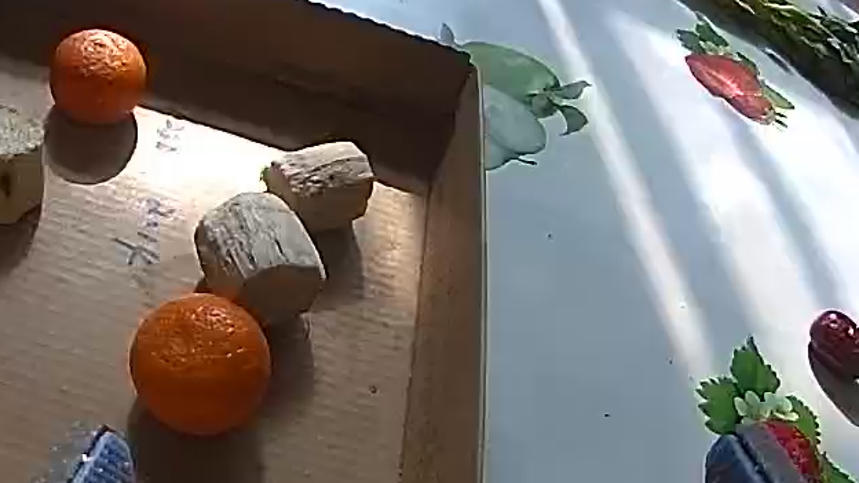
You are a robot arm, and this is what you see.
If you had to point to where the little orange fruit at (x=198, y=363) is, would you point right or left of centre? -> left
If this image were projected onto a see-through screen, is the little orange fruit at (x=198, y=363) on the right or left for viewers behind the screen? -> right
